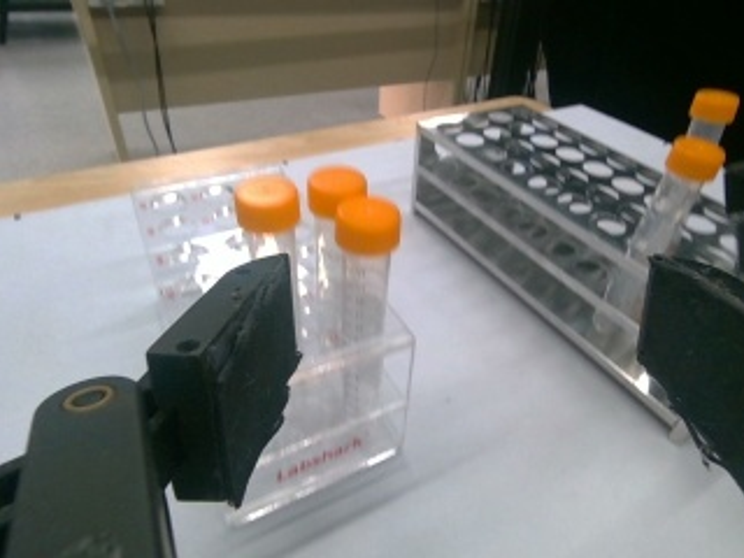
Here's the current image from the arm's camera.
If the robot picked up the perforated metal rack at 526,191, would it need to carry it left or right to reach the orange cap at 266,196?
Left
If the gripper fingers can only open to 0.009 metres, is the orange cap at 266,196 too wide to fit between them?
Yes
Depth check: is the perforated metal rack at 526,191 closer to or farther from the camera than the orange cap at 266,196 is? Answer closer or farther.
Farther
